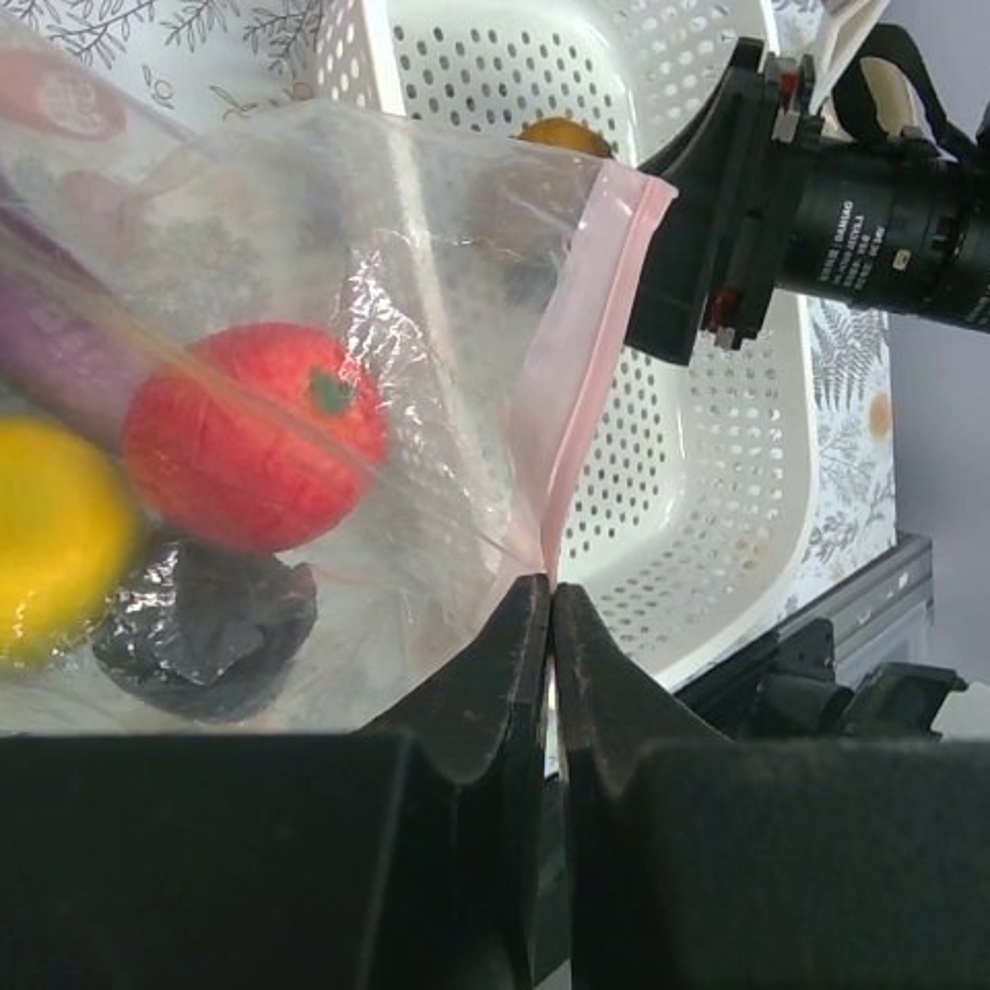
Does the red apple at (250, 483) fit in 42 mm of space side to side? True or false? False.
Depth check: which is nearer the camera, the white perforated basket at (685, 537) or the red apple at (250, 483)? The red apple.
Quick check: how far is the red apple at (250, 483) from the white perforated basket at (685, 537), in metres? 0.320 m.
